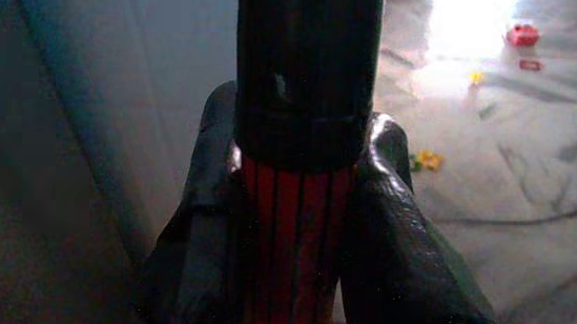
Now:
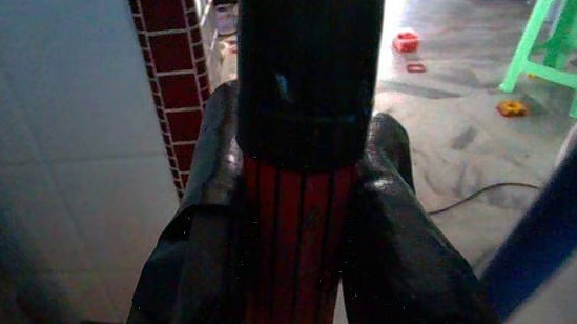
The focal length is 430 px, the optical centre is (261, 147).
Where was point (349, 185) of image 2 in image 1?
on the gripper
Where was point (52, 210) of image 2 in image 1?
[155, 153]
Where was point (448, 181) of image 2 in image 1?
[547, 193]
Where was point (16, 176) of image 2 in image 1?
[130, 117]
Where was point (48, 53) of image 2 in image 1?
[179, 6]
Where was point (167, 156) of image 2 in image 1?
hidden
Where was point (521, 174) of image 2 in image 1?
out of view
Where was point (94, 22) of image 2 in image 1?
out of view
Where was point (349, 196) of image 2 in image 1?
on the gripper
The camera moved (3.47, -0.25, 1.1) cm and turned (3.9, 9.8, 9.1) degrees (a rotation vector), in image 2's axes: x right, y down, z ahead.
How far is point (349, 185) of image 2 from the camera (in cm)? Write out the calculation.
In image 1: it moves with the camera, so can't triangulate
Depth ≈ 7.0 cm
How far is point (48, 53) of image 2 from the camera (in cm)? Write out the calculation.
In image 1: (179, 6)
Lens distortion: small
Corrected for the turn = (179, 6) rotated by (-3.9, -9.8, -9.1) degrees = (82, 52)
Disparity in x = 82 − 48 = 34 px
Pixels from centre = 82 − 261 = -179 px
Depth = (focal length × move right − pixels from centre × move ahead) / disparity = (430 × 3.47 − (-179) × 1.1) / 34 = (1492.1 − (-196.9)) / 34 = 1689 / 34 = 49.7 cm
